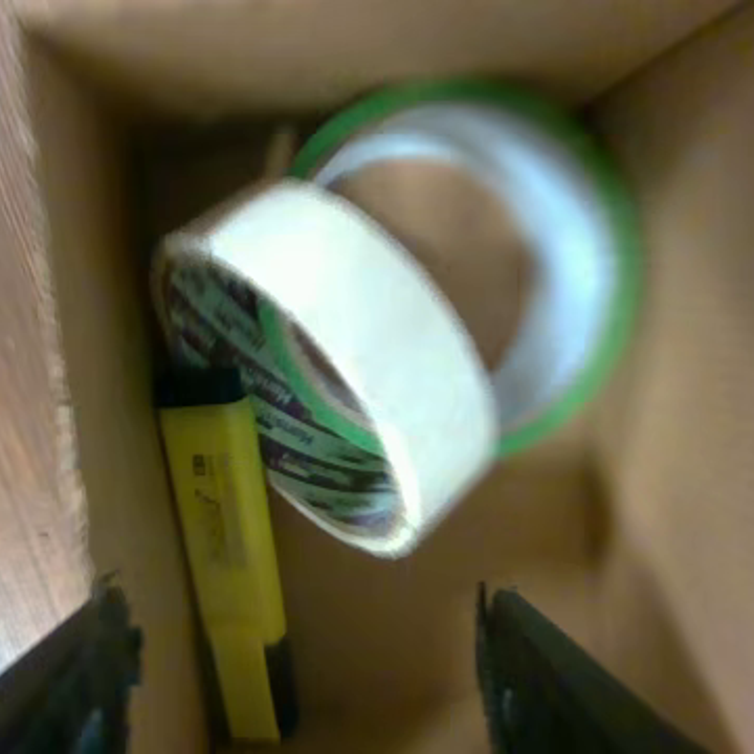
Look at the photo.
Q1. what's the forward distance to the yellow highlighter from the fingertips along the tool axis
(1) 13.2 centimetres
(2) 8.7 centimetres
(3) 5.8 centimetres
A1. 2

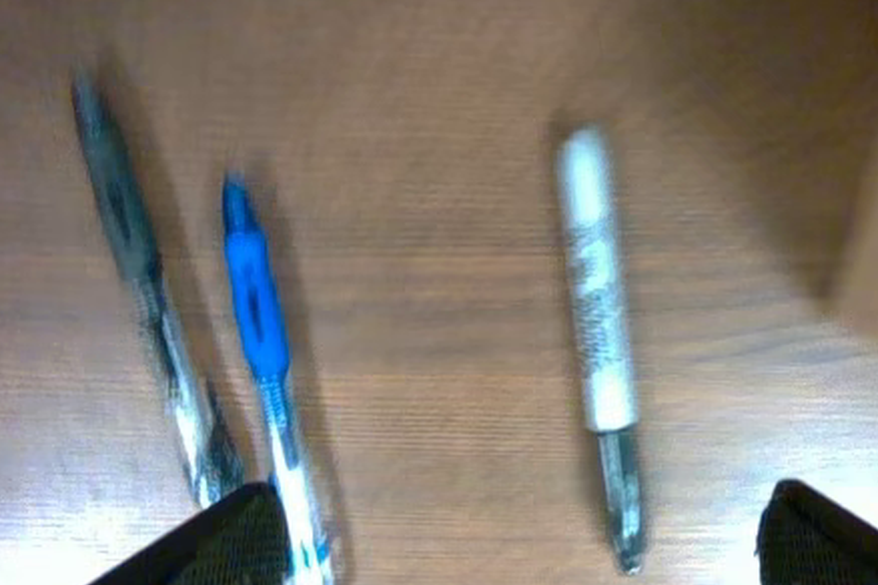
Q2. what's the forward distance to the blue pen from the fingertips along the tool axis
(1) 14.6 centimetres
(2) 8.7 centimetres
(3) 24.7 centimetres
(4) 5.1 centimetres
A2. 2

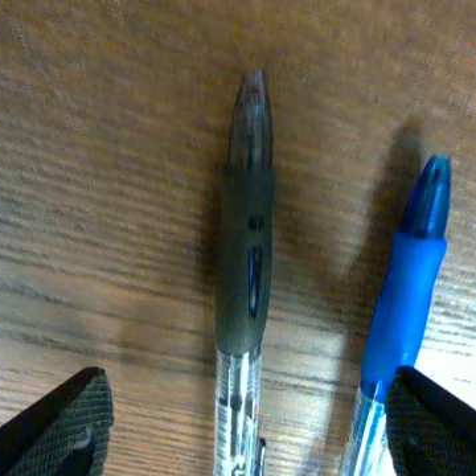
Q3. what's the forward distance to the blue pen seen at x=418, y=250 from the fingertips along the tool axis
A3. 0.9 centimetres

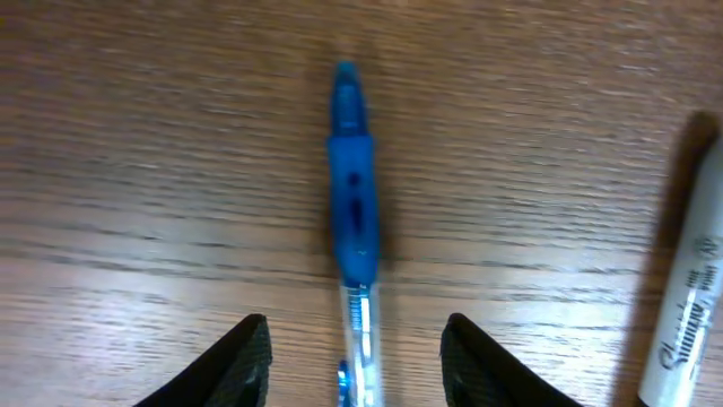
Q4. what's the forward distance to the blue pen from the fingertips along the tool axis
A4. 1.3 centimetres

